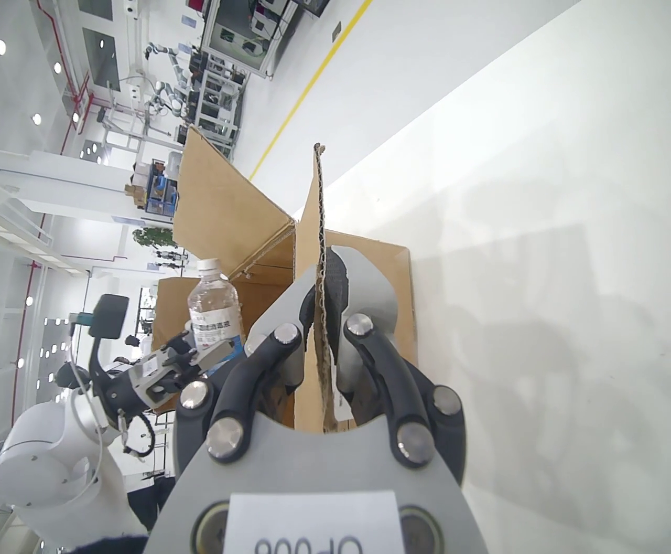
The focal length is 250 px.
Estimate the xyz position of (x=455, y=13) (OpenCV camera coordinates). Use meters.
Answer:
(0.539, -1.076, 0.954)

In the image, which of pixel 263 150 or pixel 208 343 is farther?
pixel 263 150

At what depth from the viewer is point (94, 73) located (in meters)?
5.63

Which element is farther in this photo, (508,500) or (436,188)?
(436,188)

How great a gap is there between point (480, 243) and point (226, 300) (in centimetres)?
31.3

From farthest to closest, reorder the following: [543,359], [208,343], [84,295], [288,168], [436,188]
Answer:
[84,295] → [288,168] → [208,343] → [436,188] → [543,359]

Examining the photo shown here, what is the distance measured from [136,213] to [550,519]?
7.38m

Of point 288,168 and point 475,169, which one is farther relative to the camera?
point 288,168

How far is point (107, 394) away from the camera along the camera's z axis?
0.913 feet

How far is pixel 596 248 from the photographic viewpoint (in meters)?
0.16

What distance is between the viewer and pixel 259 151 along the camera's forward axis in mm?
3173

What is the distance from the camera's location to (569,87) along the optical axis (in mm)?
179

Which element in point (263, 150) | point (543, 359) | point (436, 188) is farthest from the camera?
point (263, 150)

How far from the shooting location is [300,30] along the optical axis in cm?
237.4

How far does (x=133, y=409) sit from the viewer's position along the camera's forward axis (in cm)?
28.4

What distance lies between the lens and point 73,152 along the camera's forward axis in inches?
232.45

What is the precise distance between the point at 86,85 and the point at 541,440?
977.2 cm

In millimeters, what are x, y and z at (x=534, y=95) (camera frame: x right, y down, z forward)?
(182, -152, 202)

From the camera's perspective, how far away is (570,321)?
0.17 meters

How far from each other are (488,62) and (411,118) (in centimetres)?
35.8

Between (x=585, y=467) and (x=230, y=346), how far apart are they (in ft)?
1.20

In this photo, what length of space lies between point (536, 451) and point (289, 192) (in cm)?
228.9

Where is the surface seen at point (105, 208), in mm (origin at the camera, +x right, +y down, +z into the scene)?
(-4967, -1379, 5417)
